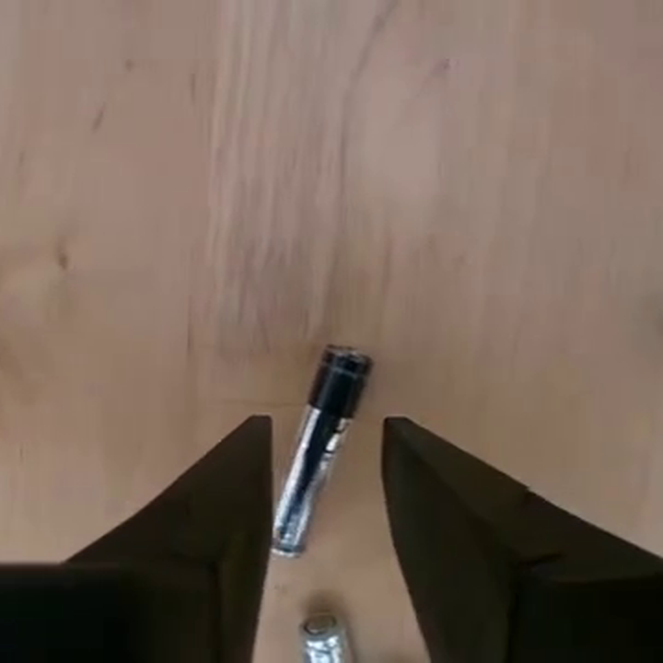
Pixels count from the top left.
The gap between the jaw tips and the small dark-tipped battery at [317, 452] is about 0.8cm.
